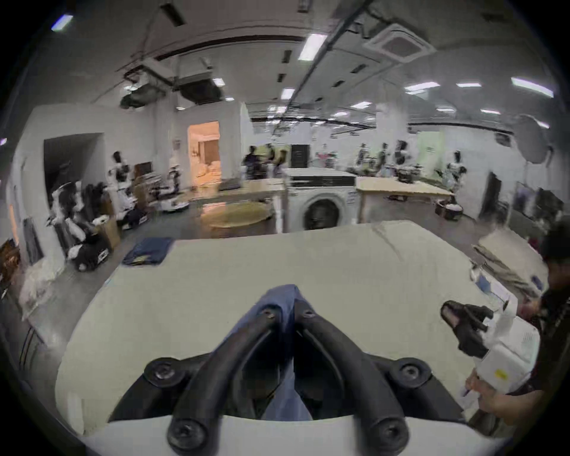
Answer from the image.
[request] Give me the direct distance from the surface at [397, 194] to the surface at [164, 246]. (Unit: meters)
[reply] roughly 1.882 meters
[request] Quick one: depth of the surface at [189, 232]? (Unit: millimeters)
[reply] roughly 2270 millimeters
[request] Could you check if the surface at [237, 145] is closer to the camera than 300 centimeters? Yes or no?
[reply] no
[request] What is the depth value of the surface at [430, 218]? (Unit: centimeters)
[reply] roughly 269.7 centimeters
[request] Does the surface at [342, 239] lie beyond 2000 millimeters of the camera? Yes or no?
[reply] no
